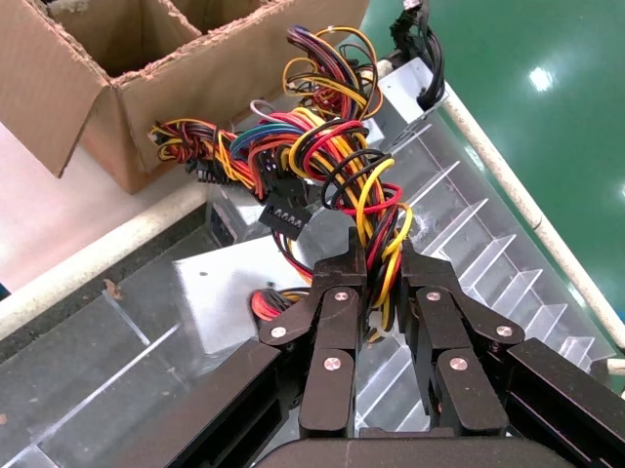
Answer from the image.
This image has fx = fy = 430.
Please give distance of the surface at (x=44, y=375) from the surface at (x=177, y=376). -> around 12.3 cm
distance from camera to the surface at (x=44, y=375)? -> around 44.0 cm
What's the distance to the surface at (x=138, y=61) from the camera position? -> around 50.1 cm
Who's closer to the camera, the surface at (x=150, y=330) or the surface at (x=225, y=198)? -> the surface at (x=225, y=198)
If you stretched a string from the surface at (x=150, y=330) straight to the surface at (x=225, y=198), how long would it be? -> around 18.4 cm
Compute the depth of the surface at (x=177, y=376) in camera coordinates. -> around 47.6 cm
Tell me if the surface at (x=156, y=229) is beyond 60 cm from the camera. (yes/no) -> no
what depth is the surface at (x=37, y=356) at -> around 44.2 cm
